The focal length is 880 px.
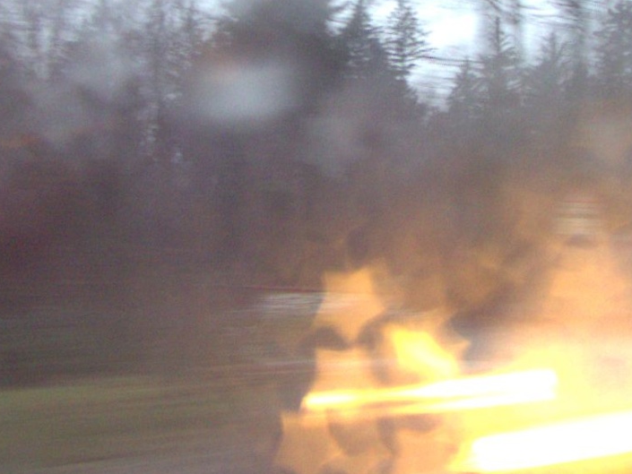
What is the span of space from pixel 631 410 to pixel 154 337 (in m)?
6.99

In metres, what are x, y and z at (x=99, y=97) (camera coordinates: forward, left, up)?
(39.77, 9.95, 6.16)

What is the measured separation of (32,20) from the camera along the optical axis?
47.8 feet

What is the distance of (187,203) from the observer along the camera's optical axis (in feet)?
81.8

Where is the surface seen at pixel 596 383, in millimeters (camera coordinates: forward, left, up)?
(5472, -1674, -849)

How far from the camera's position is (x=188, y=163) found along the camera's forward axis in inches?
998

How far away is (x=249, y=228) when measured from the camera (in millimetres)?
33129

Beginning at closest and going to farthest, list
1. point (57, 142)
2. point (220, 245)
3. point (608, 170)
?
point (57, 142) → point (220, 245) → point (608, 170)

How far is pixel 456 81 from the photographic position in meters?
21.7

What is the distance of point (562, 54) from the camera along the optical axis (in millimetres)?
22535

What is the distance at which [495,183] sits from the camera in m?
22.1

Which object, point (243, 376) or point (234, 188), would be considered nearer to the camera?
point (243, 376)

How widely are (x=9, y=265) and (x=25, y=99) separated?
9.31ft

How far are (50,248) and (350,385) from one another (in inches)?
235

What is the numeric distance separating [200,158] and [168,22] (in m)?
7.71

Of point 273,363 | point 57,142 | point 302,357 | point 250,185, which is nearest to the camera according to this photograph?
point 273,363

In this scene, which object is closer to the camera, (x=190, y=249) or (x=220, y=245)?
(x=190, y=249)

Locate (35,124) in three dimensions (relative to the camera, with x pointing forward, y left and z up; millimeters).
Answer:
(14302, 4666, 1796)

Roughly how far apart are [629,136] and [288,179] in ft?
48.6

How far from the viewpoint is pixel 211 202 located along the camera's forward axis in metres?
26.0

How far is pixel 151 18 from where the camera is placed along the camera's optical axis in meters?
17.2

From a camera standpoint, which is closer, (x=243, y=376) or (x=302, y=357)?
(x=243, y=376)

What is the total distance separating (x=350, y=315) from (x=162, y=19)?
852 cm
